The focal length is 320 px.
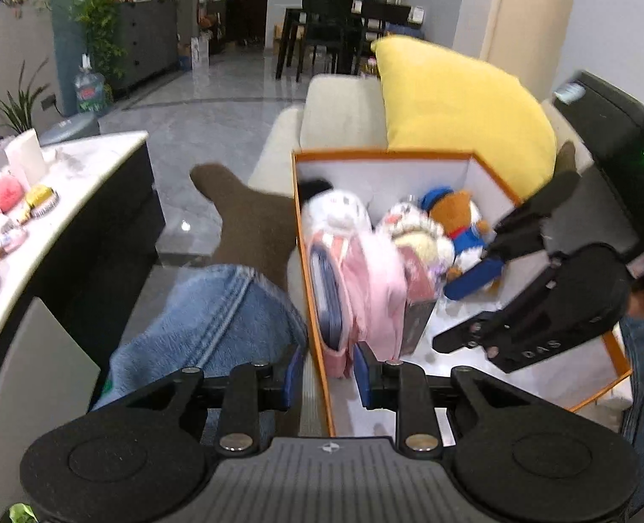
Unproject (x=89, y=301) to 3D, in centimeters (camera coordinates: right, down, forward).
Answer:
(-46.0, 7.2, 49.8)

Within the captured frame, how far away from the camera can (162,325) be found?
187 mm

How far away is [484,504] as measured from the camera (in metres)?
0.038

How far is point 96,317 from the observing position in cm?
52.6

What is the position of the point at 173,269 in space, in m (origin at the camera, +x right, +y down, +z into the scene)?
(-0.428, 0.020, 0.842)

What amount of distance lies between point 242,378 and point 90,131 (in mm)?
1119

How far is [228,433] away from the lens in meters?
0.061

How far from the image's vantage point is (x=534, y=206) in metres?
0.178

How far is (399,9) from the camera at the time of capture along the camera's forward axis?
189.1 centimetres

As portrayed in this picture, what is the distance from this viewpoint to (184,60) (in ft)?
9.508

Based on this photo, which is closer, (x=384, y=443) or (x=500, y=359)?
(x=384, y=443)

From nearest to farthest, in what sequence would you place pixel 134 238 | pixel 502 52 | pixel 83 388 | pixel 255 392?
pixel 255 392, pixel 83 388, pixel 134 238, pixel 502 52

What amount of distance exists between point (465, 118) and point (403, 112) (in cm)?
11.2

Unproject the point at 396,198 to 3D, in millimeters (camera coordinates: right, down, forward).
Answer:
(86, -74, 357)

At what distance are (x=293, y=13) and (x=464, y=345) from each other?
2.905 meters

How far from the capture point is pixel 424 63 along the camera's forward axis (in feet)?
1.668

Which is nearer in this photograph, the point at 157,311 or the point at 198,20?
the point at 157,311

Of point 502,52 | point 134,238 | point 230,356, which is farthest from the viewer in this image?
point 502,52

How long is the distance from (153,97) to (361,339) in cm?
280.7

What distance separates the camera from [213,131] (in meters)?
1.565

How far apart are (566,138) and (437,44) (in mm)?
1734

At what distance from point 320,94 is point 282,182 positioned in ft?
0.962

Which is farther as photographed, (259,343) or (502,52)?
(502,52)
